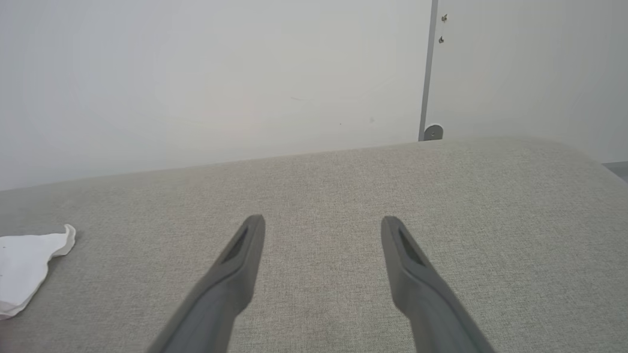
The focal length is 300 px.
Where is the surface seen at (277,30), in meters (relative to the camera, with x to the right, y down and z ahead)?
(-0.062, -0.249, 0.505)

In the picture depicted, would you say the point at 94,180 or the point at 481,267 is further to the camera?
the point at 94,180

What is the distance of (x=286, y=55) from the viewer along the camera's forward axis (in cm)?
53.0

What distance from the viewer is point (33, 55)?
0.499 m

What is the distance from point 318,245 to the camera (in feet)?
0.921

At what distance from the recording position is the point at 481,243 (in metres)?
0.267

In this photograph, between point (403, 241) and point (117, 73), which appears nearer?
point (403, 241)

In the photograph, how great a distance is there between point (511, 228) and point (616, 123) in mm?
745

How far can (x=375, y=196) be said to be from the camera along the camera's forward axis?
12.96 inches

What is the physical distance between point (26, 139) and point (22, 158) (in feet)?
0.182

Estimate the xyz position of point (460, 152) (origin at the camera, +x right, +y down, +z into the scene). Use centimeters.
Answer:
(19.9, -3.2, 39.9)

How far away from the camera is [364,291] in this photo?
0.786 feet

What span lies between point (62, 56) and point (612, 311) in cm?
78.1

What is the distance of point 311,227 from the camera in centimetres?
30.0

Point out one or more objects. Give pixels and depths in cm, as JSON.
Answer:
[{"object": "wall", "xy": [176, 47], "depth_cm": 51.1}]

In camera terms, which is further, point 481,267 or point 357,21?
point 357,21

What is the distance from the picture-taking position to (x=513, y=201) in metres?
0.308

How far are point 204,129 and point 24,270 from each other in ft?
1.231
